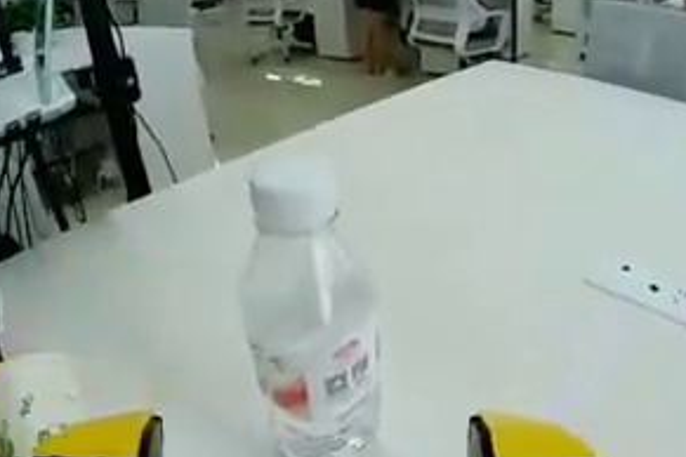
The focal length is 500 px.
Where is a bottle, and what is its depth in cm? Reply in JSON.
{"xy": [307, 293], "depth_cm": 19.2}
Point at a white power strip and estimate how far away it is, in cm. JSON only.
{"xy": [625, 276], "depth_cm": 35.6}
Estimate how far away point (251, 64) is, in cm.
459.0
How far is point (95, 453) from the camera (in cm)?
8.0
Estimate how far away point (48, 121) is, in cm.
45.5
